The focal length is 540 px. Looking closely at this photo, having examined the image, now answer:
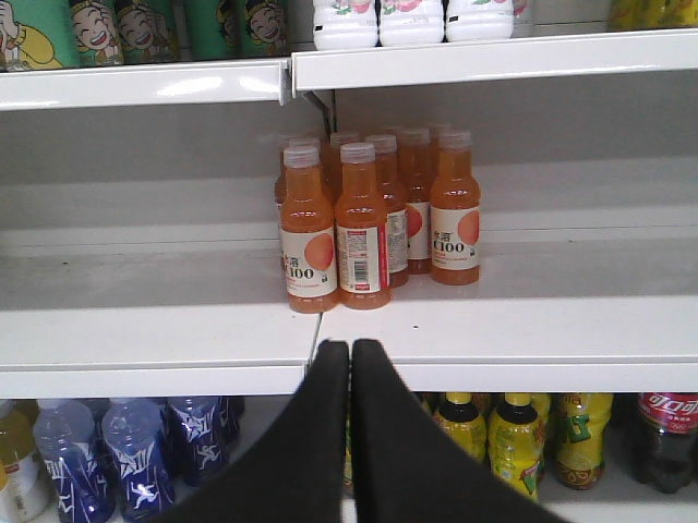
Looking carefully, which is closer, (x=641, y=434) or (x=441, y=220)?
(x=441, y=220)

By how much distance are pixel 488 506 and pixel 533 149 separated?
802 mm

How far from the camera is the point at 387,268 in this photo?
65.5 centimetres

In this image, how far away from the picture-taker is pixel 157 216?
2.860 feet

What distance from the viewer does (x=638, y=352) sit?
1.749ft

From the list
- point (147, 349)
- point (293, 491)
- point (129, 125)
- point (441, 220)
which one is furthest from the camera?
point (129, 125)

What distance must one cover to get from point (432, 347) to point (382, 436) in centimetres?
49.9

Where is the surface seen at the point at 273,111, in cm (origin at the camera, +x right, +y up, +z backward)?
(-11.1, 20.0, -80.9)

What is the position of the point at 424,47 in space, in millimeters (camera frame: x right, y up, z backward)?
(61, 157, -430)

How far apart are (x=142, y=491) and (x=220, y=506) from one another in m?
0.745

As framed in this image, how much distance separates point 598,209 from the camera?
2.683ft

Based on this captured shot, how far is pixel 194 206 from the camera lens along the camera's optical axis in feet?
2.835

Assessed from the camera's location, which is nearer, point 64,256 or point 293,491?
point 293,491

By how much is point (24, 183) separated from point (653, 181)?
969 mm

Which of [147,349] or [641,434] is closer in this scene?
[147,349]

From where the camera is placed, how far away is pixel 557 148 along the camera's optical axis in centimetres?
79.8

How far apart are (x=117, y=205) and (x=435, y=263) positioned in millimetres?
519

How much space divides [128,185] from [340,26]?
0.503 m

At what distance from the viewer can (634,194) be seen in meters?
0.806

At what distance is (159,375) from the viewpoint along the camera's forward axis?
1.834 ft

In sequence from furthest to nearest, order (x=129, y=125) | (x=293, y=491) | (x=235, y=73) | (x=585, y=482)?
1. (x=129, y=125)
2. (x=585, y=482)
3. (x=235, y=73)
4. (x=293, y=491)

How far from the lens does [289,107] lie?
804 mm

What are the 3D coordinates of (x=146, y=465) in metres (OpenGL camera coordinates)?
(-0.256, -0.282, -0.695)
